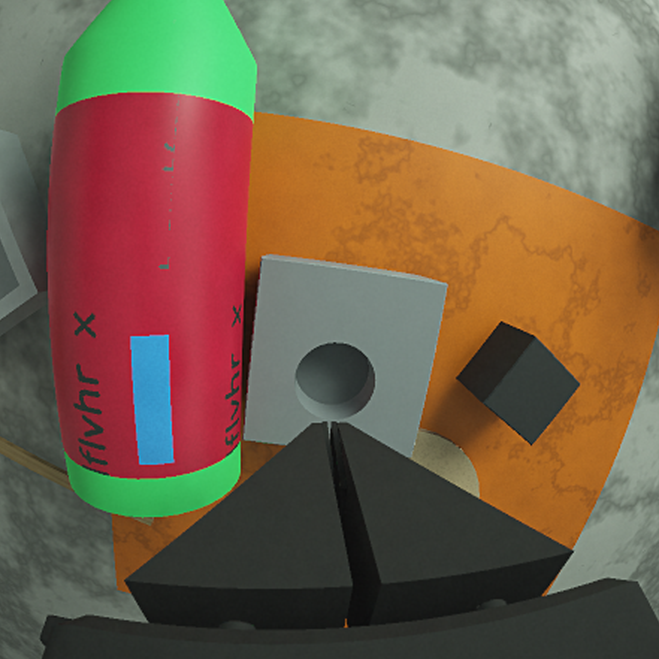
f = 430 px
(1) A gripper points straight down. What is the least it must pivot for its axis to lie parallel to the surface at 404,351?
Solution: 90 deg.
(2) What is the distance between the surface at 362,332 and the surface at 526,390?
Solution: 73 mm.
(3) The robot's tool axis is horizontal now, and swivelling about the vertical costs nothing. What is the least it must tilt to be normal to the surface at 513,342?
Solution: 0 deg.
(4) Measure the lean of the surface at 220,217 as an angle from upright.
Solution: 32 deg.
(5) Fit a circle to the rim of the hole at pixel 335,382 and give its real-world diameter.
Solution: 28 mm.
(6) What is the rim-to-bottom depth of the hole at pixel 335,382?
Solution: 15 mm.
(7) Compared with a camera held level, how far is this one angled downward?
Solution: 78 deg.
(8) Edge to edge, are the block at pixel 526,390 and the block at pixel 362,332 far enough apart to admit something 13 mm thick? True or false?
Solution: True.
